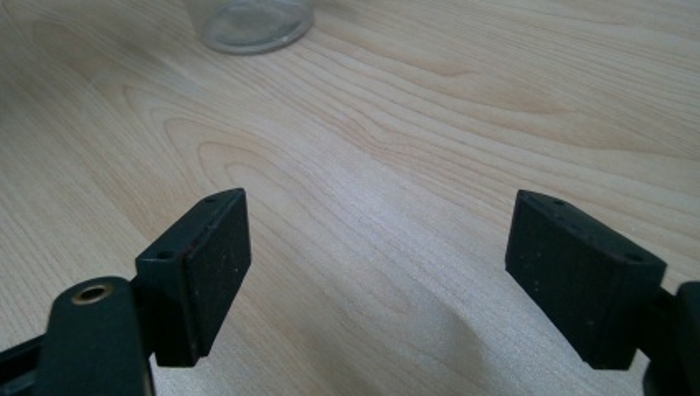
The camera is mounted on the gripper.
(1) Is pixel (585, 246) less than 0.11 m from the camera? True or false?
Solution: True.
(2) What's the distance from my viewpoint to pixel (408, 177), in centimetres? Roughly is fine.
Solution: About 16 cm.
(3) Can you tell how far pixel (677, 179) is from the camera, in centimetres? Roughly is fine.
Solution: About 15 cm.
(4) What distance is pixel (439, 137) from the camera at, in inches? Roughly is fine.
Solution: About 7 in.
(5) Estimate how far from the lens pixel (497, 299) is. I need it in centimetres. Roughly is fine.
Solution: About 12 cm.
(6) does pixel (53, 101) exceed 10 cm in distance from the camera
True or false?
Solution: True.
